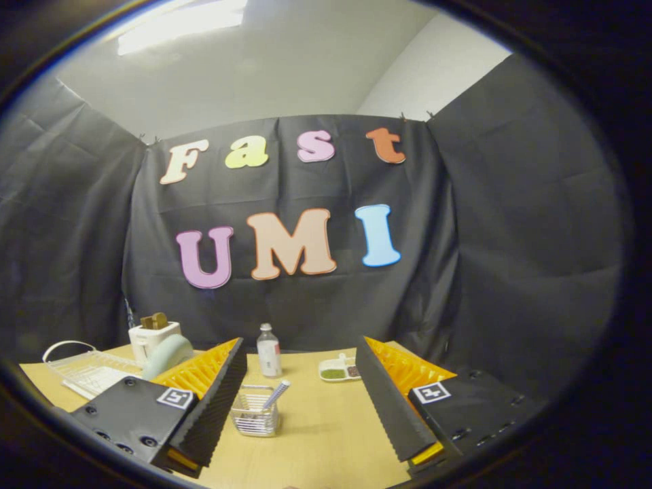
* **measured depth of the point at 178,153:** 39.7 inches
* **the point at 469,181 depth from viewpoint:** 35.0 inches
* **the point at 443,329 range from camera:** 33.1 inches
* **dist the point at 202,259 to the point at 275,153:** 28.0 inches
